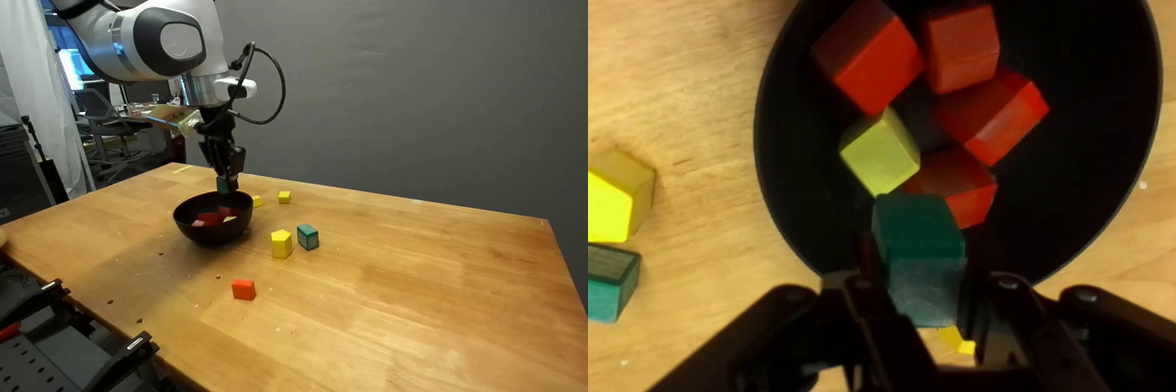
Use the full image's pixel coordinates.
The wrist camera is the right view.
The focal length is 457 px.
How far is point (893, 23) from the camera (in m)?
0.192
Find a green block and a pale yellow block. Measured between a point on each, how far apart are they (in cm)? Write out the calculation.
Green block: pixel (920, 227), depth ≈ 15.1 cm
Pale yellow block: pixel (881, 153), depth ≈ 22.7 cm
Gap across the image ≈ 3.7 cm
Depth gap = 22.7 − 15.1 = 7.6 cm
Distance = √(gap across the image² + depth gap²) = √(3.7² + 7.6²) = 8.5 cm
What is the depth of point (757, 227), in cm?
27.8
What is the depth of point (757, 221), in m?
0.275
